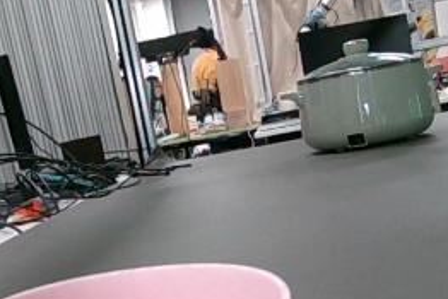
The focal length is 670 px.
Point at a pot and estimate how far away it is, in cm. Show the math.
Location: (370, 99)
Endpoints: (298, 105), (428, 81)
Apparent span = √((428 - 298)² + (105 - 81)²) = 132 px
Real span ≈ 23.4 cm
Depth = focal length · real span / apparent span = 670 · 23.4 / 132 = 118.8 cm
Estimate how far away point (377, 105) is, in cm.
115.5
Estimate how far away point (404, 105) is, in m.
1.164
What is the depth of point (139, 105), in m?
1.856
